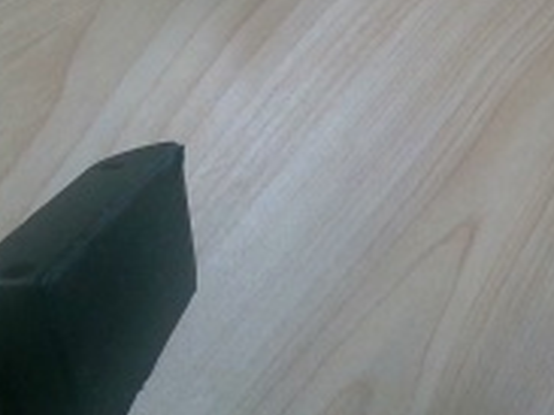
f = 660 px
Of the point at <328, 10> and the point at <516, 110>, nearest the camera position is the point at <516, 110>.
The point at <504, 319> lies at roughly 14.6 cm from the camera.
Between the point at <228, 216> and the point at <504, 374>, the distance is 7.6 cm.
